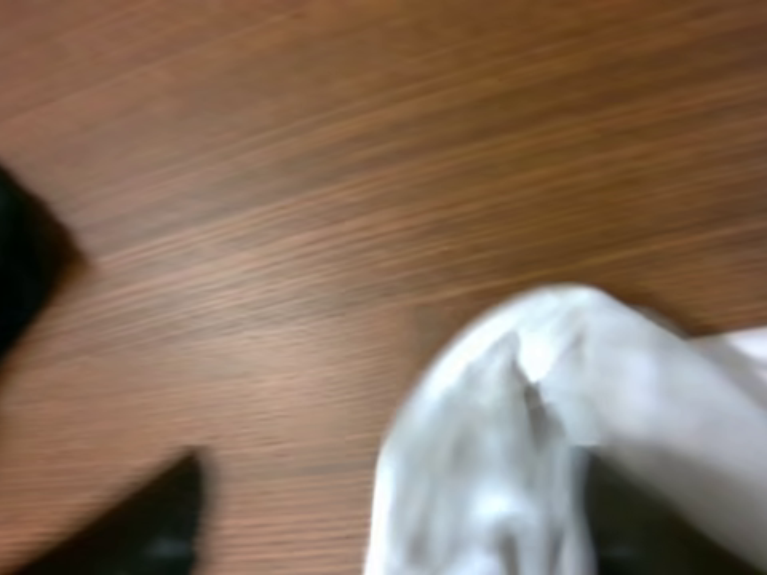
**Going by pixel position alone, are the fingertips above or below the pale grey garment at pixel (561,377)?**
below

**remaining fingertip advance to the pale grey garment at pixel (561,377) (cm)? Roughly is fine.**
6cm

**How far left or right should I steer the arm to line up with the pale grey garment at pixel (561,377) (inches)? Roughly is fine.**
right by 2in

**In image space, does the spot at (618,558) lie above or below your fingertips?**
below

